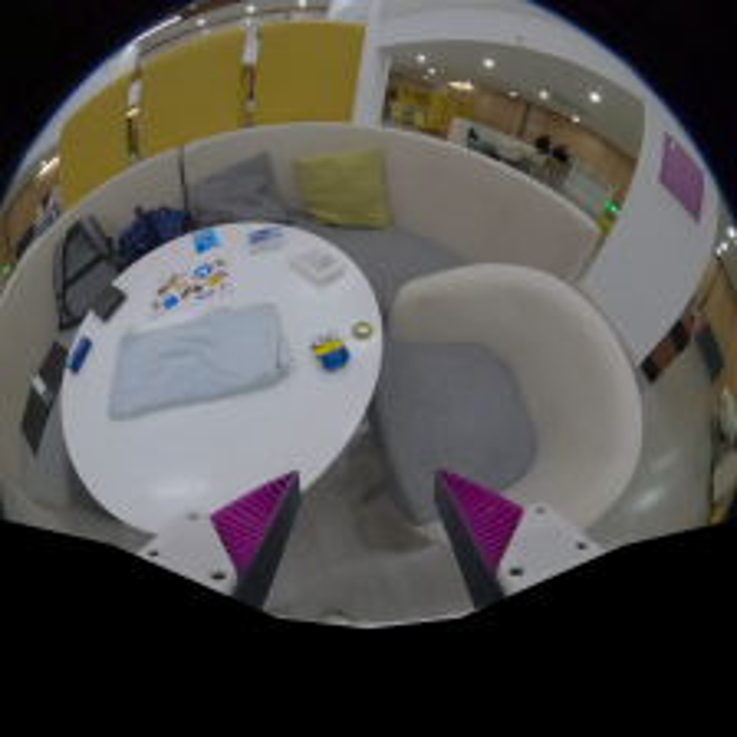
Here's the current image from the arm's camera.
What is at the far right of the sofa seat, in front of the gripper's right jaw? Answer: A white chair with a grey seat
What's farther from the viewpoint: the yellow cushion at (x=340, y=185) or the round white table at (x=291, y=429)? Answer: the yellow cushion
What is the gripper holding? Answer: Nothing
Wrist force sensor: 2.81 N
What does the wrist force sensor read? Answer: The wrist force sensor reads 2.81 N.
Compare the depth of the white shell chair at (x=511, y=356) and the spot at (x=360, y=169). Which is farther? Answer: the spot at (x=360, y=169)
How far is the spot at (x=129, y=304) from me, looking through this camera? Answer: 20.4 inches
The spot at (x=268, y=238) and the light grey-blue towel at (x=199, y=360): which of them is farther from the lens? Answer: the spot at (x=268, y=238)
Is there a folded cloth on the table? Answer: Yes, a folded light blue cloth is lying on the table.
